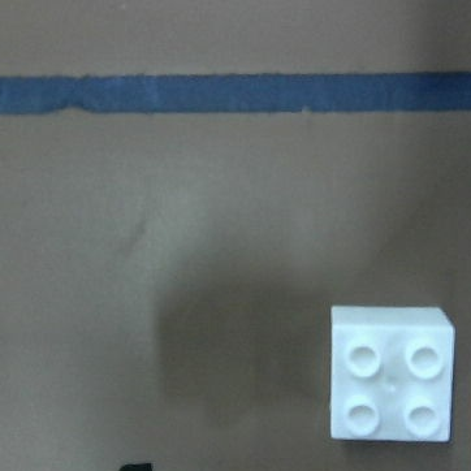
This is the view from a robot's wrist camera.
1. How far does the block lie from the point of view of this shot? I need it in metres.
approx. 0.154m
2. How wide must the gripper open to fit around the block? I need it in metres.
approx. 0.031m
